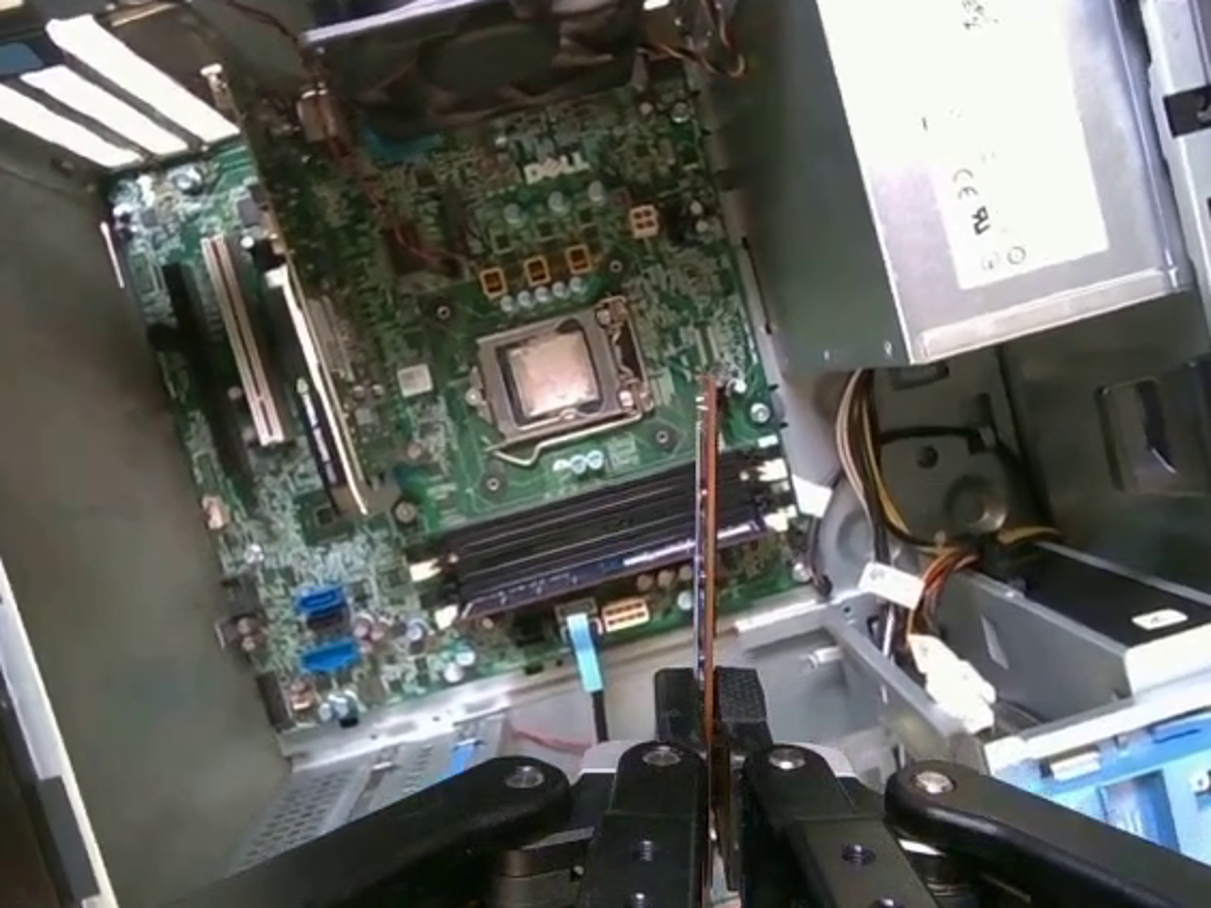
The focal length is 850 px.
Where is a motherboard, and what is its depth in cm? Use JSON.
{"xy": [436, 346], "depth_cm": 35.9}
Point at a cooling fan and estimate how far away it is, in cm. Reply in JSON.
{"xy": [456, 22], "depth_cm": 22.6}
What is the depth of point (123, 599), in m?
0.290
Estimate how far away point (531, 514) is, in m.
0.359
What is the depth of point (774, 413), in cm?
36.9
